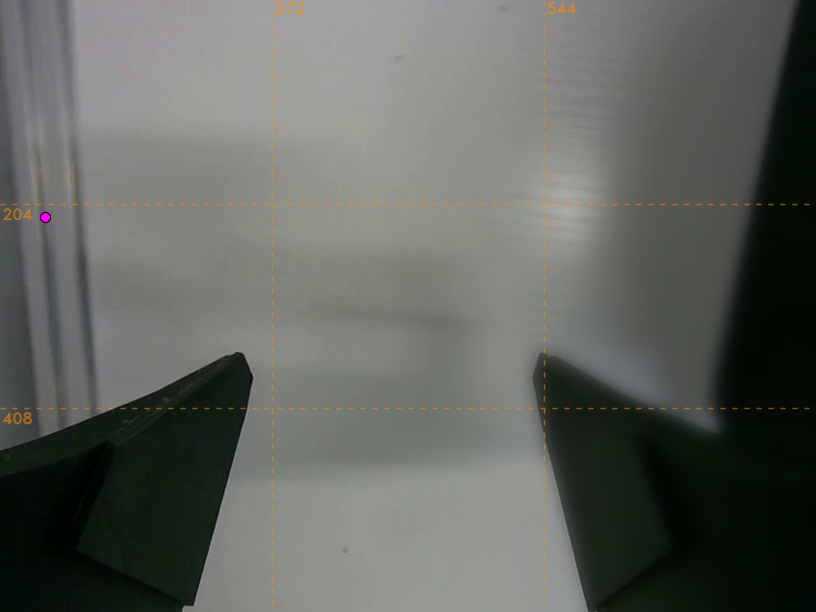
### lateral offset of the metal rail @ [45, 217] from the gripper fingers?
Left by 14.0 cm

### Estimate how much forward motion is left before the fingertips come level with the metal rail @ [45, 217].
7.5 cm

